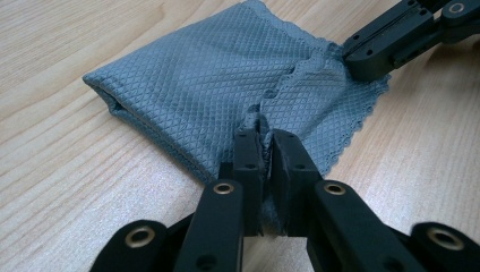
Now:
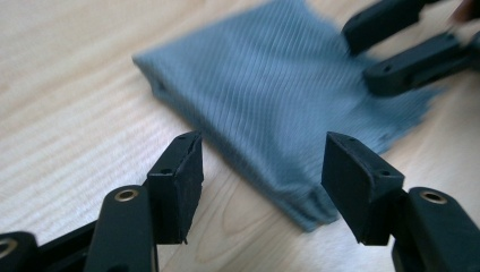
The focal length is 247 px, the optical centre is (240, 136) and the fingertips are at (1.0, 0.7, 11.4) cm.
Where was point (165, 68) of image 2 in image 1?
[116, 83]
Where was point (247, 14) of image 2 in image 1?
[206, 19]
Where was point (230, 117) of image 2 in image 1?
[190, 125]
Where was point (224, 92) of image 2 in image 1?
[183, 99]
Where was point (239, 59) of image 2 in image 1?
[197, 65]
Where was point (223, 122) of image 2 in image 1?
[183, 133]
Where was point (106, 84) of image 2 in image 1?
[61, 108]
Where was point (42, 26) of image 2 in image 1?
out of view
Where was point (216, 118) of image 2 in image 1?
[175, 129]
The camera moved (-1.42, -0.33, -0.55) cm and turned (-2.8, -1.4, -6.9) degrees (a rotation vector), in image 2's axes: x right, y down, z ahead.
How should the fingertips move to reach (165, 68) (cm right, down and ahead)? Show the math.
In image 1: (116, 83)
Lens distortion: small
Corrected for the turn = (116, 83) rotated by (2.8, 1.4, 6.9) degrees = (130, 57)
Disparity in x = 130 − 165 = -35 px
Pixels from centre = 130 − 240 = -110 px
Depth = (focal length × move right − pixels from centre × move ahead) ÷ disparity = (247 × (-1.42) − (-110) × (-0.55)) ÷ (-35) = (-350.74 − 60.5) ÷ (-35) = -411.24 ÷ (-35) = 11.7 cm
Right of the camera = (x − centre x) × depth ÷ focal length = (165 − 240) × 11.7 ÷ 247 = -3.6 cm
Down from the camera = (y − centre y) × depth ÷ focal length = (68 − 136) × 11.7 ÷ 247 = -3.2 cm
Offset = (right, down, depth) − fingertips = (-3.6, -3.2, 11.7) − (1.0, 0.7, 11.4) = (-4.6, -3.9, 0.3) cm
Between the fingers? no
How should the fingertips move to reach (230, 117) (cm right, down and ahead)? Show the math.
In image 1: (190, 125)
Lens distortion: small
Corrected for the turn = (190, 125) rotated by (2.8, 1.4, 6.9) degrees = (198, 107)
Disparity in x = 198 − 230 = -32 px
Pixels from centre = 198 − 240 = -42 px
Depth = (focal length × move right − pixels from centre × move ahead) ÷ disparity = (247 × (-1.42) − (-42) × (-0.55)) ÷ (-32) = (-350.74 − 23.1) ÷ (-32) = -373.84 ÷ (-32) = 11.7 cm
Right of the camera = (x − centre x) × depth ÷ focal length = (230 − 240) × 11.7 ÷ 247 = -0.5 cm
Down from the camera = (y − centre y) × depth ÷ focal length = (117 − 136) × 11.7 ÷ 247 = -0.9 cm
Offset = (right, down, depth) − fingertips = (-0.5, -0.9, 11.7) − (1.0, 0.7, 11.4) = (-1.5, -1.6, 0.3) cm
Between the fingers? maybe
